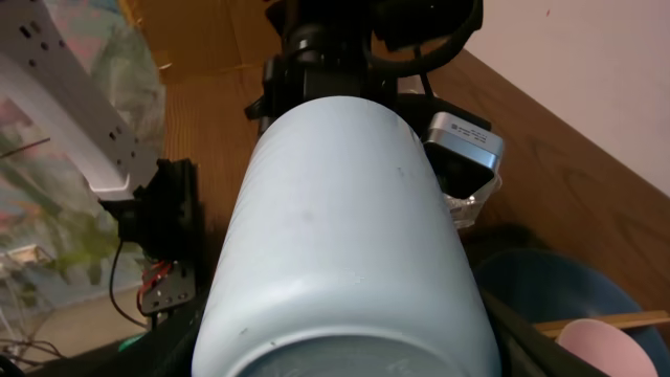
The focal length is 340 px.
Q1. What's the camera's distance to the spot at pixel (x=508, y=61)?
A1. About 79 cm

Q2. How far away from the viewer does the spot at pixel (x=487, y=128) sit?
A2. About 18 cm

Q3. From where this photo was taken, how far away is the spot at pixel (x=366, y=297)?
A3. About 6 cm

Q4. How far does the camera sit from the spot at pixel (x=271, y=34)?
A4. About 88 cm

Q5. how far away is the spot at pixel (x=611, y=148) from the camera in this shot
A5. About 61 cm

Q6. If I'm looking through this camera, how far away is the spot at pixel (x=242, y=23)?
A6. About 84 cm

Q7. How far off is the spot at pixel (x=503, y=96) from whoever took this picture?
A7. About 76 cm

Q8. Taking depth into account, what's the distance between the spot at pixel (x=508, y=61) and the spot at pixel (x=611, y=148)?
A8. About 30 cm

